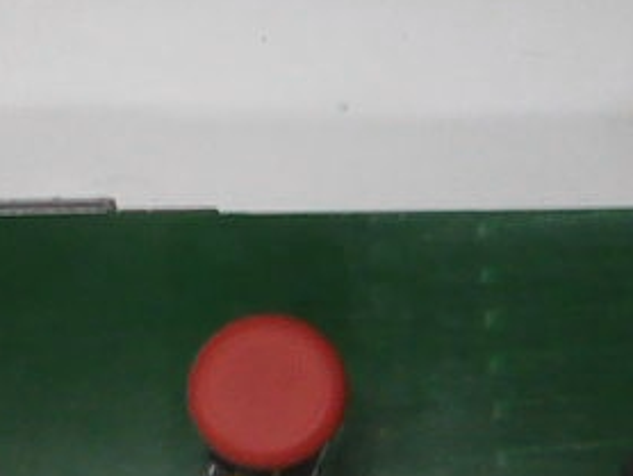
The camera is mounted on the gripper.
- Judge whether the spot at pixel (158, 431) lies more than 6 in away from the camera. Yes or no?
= Yes
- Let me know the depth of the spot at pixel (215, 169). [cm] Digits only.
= 44.3
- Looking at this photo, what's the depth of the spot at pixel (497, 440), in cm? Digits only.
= 33.3
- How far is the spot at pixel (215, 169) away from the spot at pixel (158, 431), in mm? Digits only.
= 138
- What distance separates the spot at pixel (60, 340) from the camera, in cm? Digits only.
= 34.5
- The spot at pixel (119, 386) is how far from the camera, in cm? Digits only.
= 34.0
